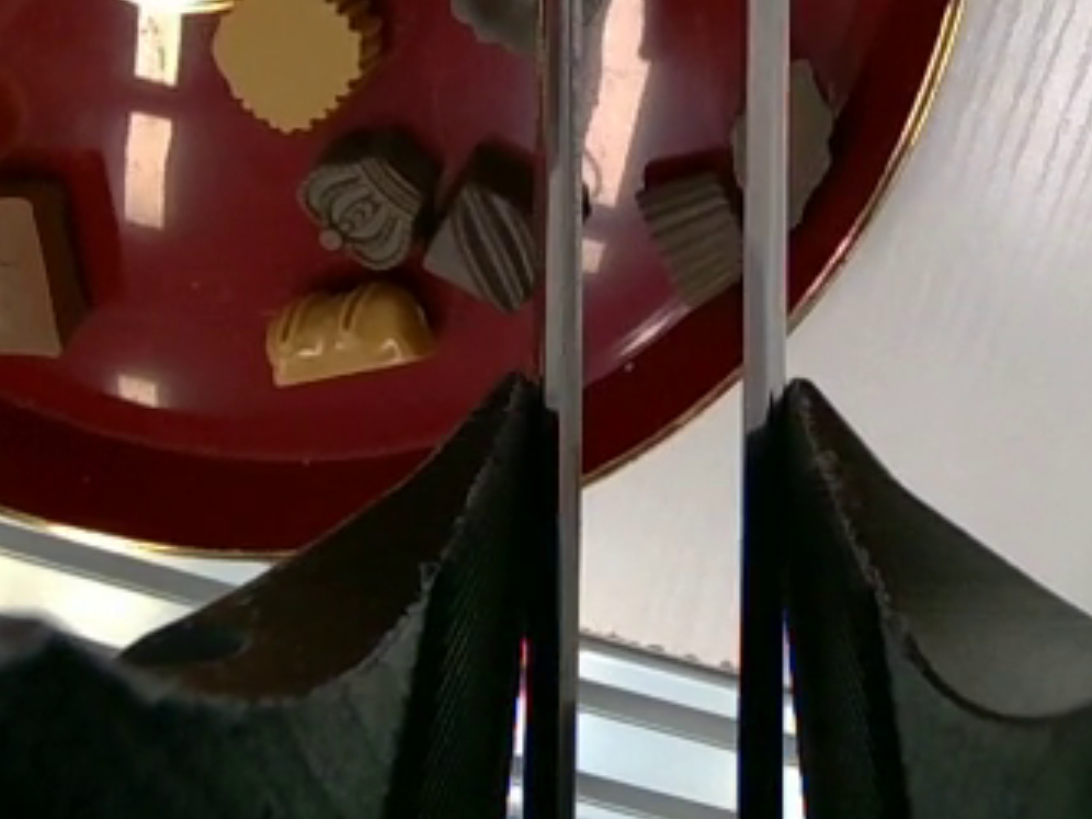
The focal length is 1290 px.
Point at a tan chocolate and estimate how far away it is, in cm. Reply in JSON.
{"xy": [366, 330], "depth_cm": 26.0}
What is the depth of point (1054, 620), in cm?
8.2
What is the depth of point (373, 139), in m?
0.256
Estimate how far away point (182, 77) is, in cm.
26.1
